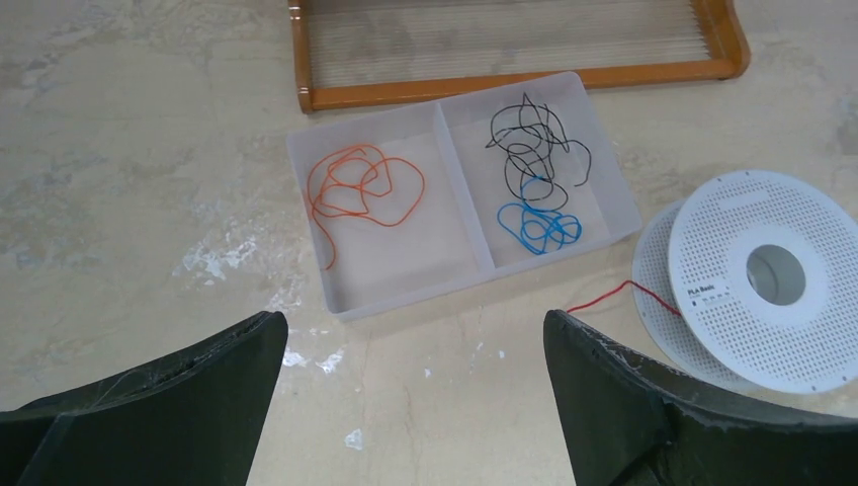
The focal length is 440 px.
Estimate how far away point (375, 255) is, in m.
0.420
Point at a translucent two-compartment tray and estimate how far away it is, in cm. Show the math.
Position in the image: (418, 258)
Endpoints: (311, 229), (612, 152)
Span in the image = √((612 − 311)² + (229 − 152)²) = 311 px
Physical span ≈ 29.5 cm
Depth = focal length × physical span / span in the image = 440 × 29.5 / 311 = 41.7 cm
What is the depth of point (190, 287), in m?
0.401
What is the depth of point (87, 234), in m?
0.407
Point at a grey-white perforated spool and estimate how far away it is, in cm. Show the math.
Position in the image: (764, 235)
Endpoints: (762, 171), (762, 386)
Span in the image = 386 − 171 = 215 px
Physical span ≈ 19.5 cm
Depth = focal length × physical span / span in the image = 440 × 19.5 / 215 = 39.9 cm
